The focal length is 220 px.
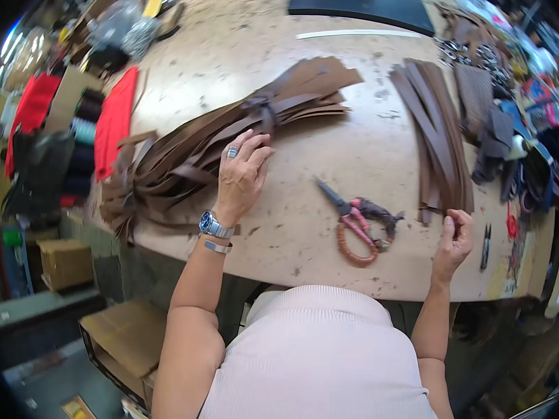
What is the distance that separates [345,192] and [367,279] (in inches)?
6.63

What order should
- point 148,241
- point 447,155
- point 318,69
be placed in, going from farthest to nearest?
point 148,241 → point 318,69 → point 447,155

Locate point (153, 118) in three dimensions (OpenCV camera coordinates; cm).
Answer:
(-33.2, -23.7, 45.5)

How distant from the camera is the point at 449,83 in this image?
30.2 cm

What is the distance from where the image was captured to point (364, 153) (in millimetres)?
365

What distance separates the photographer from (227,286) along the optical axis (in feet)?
3.651

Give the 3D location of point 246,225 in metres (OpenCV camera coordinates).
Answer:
(-0.063, 0.030, 0.406)

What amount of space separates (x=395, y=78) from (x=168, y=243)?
610mm

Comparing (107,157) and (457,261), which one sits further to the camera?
(107,157)

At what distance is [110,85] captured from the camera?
1.753 feet

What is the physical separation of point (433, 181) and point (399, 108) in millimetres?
160

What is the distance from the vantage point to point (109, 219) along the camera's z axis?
0.453 meters

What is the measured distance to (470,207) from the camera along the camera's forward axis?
11.08 inches

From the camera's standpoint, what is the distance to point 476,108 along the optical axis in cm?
27.2

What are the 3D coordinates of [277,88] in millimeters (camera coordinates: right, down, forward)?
(-6, -219, 345)

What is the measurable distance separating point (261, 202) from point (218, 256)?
0.135 meters

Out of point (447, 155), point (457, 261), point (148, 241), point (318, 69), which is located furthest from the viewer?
point (148, 241)

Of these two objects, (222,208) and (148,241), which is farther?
(148,241)

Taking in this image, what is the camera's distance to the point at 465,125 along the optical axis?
0.287 meters

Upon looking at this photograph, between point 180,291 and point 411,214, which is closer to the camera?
point 180,291

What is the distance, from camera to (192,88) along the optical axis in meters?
0.429

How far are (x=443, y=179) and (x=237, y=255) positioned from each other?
42.0 centimetres

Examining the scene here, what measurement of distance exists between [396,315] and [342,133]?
1.397 feet
